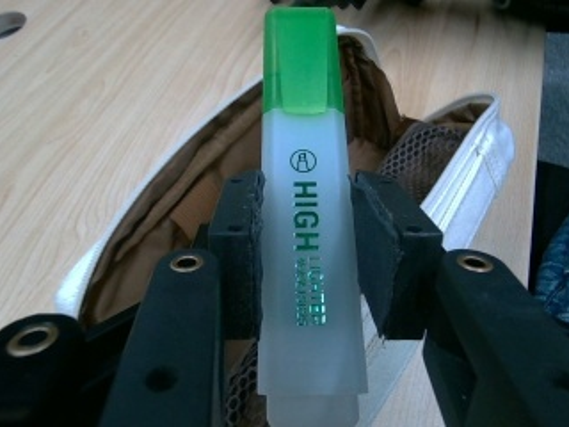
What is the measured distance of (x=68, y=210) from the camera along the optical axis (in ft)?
0.890

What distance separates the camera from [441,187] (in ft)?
0.487

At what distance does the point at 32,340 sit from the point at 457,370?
0.072 m

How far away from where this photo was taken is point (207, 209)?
0.165 m

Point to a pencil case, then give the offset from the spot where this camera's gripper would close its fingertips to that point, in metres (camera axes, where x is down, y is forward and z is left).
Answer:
(173, 203), offset (0.001, 0.047, 0.048)

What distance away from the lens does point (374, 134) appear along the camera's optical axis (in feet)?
0.854

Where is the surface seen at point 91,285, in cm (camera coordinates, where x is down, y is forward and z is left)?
(2.5, 13.3, 6.7)

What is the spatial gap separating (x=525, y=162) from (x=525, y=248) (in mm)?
68

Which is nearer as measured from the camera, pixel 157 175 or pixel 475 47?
pixel 157 175

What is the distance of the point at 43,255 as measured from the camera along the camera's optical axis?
0.833ft

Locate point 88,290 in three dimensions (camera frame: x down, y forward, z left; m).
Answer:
(0.027, 0.132, 0.068)

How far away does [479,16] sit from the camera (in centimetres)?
35.4

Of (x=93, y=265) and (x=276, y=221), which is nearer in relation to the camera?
(x=276, y=221)

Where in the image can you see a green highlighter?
(304, 221)

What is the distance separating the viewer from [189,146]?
15.5 centimetres

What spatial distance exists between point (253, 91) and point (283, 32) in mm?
34

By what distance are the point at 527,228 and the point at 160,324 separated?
250mm

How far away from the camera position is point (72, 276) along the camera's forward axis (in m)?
0.134

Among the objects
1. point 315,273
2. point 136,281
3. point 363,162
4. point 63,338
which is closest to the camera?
point 63,338
